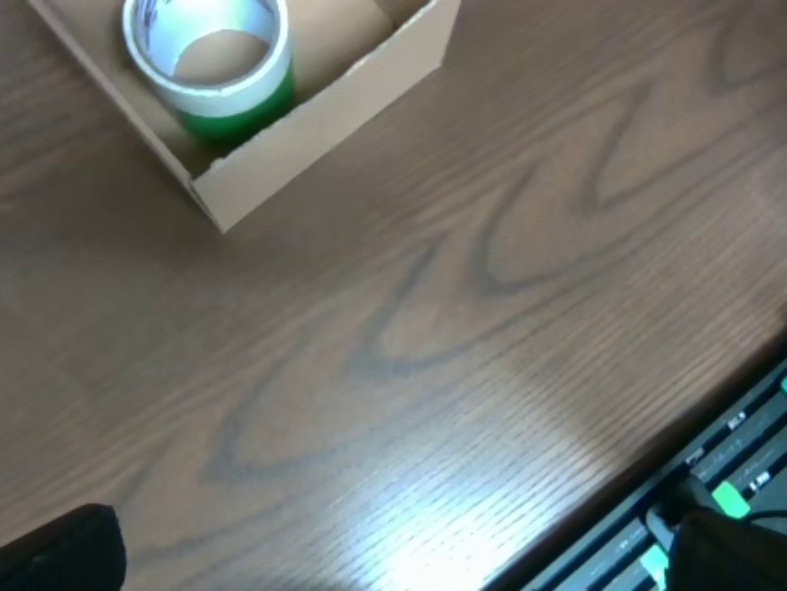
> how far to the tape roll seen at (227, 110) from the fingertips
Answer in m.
0.31 m, roughly.
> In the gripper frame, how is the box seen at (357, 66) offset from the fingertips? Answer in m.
It's 0.02 m left, 0.06 m up and 0.27 m forward in the gripper's frame.
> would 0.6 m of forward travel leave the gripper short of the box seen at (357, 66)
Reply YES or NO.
NO.
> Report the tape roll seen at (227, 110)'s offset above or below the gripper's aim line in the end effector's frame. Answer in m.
Move 0.04 m up.
